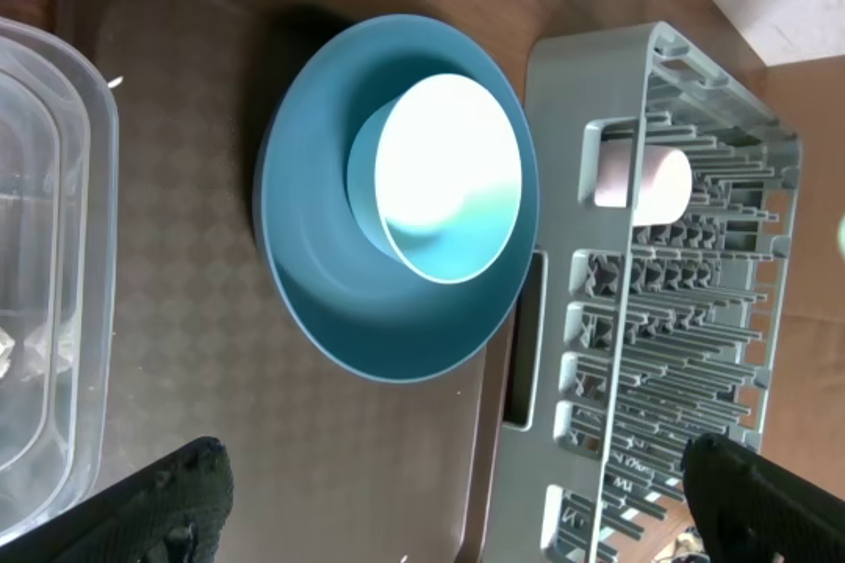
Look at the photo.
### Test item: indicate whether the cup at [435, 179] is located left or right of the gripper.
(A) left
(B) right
A

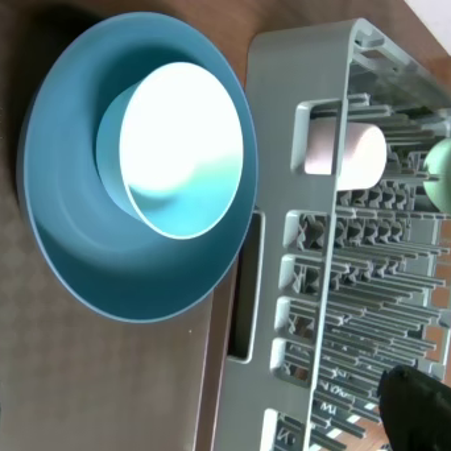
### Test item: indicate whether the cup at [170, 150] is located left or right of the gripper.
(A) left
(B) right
A

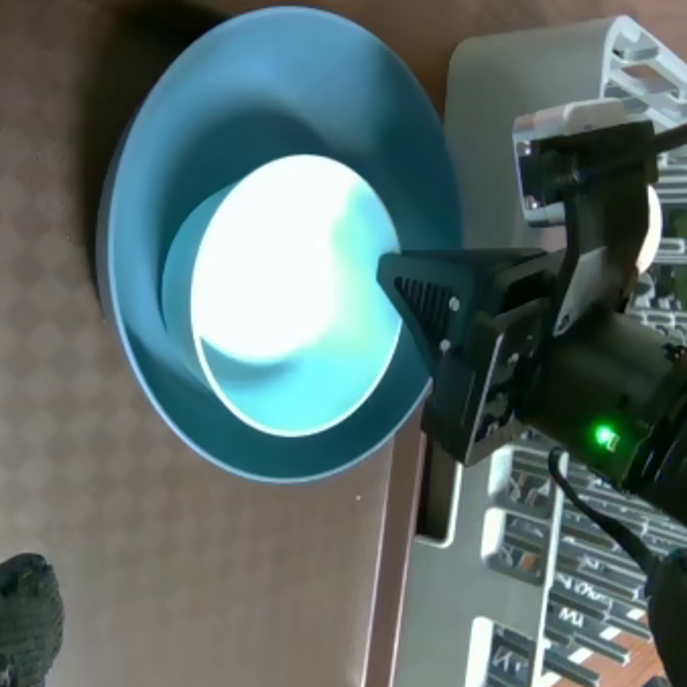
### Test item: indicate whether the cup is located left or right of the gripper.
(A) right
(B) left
B

